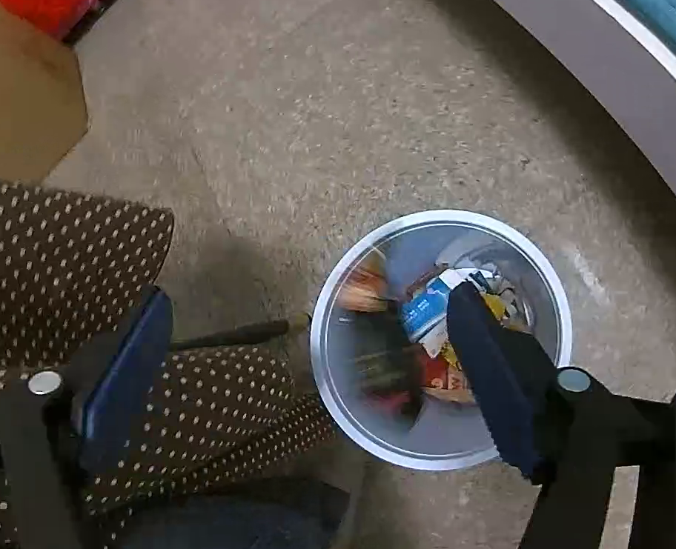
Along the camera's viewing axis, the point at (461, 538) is six hundred nineteen millimetres out.
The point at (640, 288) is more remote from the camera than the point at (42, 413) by four hundred ninety-five millimetres.
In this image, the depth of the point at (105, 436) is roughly seventy-six millimetres.
